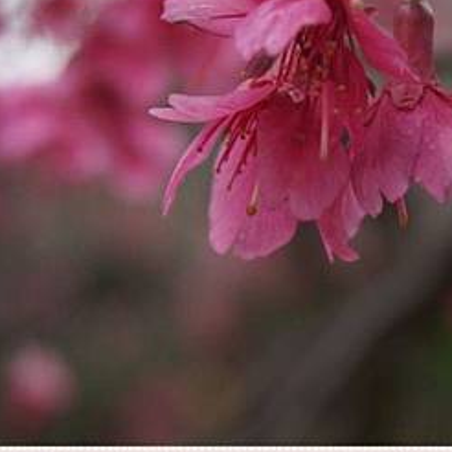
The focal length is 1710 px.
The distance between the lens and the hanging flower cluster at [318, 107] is 10 inches.
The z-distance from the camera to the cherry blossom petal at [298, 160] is 10 inches.
